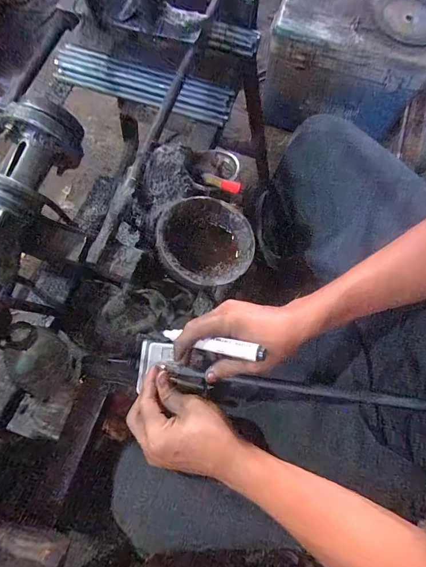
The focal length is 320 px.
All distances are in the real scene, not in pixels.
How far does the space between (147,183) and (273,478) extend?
36.4cm

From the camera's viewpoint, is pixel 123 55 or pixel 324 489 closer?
pixel 324 489

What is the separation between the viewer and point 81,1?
1.447ft

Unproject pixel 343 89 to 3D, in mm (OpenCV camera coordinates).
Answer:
(410, -614, 982)

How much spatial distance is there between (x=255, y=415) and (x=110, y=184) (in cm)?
41.6

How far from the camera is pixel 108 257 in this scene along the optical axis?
0.39 m

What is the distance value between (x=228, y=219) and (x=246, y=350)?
0.640 feet

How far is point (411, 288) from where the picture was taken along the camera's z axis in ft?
1.18

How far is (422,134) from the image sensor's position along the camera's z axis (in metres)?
1.06

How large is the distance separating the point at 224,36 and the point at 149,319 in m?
0.50

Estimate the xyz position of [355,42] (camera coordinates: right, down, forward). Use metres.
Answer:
(0.416, -0.705, 0.902)

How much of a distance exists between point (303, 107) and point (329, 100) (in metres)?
0.09

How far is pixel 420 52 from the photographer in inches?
35.92

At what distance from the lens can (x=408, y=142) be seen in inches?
43.06

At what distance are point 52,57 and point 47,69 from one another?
0.083 ft

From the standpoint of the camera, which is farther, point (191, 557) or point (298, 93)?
point (298, 93)

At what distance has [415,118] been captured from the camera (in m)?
1.03

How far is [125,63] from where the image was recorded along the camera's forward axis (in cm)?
52.2

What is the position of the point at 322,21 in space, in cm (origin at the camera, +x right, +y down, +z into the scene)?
(33.1, -79.2, 93.4)

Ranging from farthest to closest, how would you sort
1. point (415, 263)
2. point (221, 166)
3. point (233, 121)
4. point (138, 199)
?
1. point (233, 121)
2. point (221, 166)
3. point (138, 199)
4. point (415, 263)

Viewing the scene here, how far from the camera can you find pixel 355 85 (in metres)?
0.95

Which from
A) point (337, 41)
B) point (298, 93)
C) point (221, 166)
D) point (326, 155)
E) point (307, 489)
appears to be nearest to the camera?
point (307, 489)

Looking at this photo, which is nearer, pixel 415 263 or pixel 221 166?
pixel 415 263
